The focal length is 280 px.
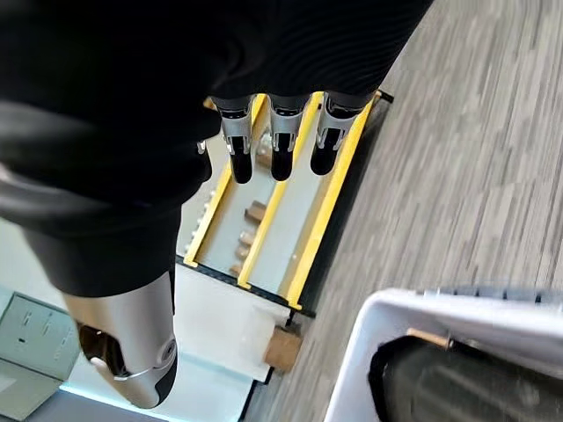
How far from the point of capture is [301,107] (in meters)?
0.145

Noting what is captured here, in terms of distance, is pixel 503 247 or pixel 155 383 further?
pixel 503 247

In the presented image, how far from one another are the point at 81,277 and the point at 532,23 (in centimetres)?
136.9

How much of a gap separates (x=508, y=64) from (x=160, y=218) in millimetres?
1287

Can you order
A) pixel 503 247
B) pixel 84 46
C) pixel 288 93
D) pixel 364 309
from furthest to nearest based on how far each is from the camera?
1. pixel 503 247
2. pixel 364 309
3. pixel 288 93
4. pixel 84 46

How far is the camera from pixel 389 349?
1.218 ft

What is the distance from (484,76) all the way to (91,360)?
137.6cm

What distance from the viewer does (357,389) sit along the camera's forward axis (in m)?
0.375

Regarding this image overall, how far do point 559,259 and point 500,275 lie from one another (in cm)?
12.7

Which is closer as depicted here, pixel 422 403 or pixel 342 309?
pixel 422 403

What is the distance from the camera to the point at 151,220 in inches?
2.75

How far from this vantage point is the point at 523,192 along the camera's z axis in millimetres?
702

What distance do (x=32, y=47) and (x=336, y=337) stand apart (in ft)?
4.684

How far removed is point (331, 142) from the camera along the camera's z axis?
153mm

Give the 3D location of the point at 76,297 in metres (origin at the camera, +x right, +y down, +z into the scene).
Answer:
(-0.054, 0.021, 0.079)

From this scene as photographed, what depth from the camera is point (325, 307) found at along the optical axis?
153.9 cm

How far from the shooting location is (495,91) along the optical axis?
3.028ft

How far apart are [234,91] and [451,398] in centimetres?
34.4

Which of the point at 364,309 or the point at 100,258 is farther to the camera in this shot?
the point at 364,309

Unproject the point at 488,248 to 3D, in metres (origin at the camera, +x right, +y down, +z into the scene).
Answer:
(0.585, 0.063, 0.739)

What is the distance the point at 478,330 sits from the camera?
26.4 cm

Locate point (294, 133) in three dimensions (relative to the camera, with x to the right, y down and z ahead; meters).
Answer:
(0.015, -0.054, 0.163)

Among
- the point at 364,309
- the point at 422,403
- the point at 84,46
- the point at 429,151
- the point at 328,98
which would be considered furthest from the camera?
the point at 429,151
